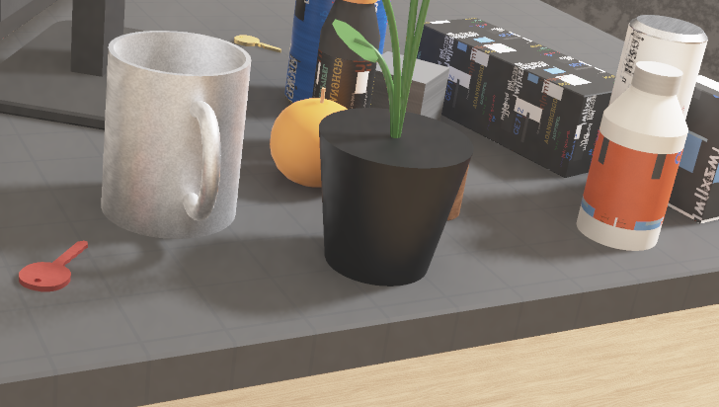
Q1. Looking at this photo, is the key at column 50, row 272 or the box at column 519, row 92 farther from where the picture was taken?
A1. the box

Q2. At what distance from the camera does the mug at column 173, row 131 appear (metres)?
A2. approx. 0.63m

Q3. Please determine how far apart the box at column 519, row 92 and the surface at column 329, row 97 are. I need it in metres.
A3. approx. 0.16m

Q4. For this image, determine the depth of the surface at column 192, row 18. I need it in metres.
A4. approx. 1.08m

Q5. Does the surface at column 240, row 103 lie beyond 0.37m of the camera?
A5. yes

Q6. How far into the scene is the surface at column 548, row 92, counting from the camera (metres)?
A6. approx. 0.83m

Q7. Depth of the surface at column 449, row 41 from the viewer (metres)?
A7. approx. 0.90m

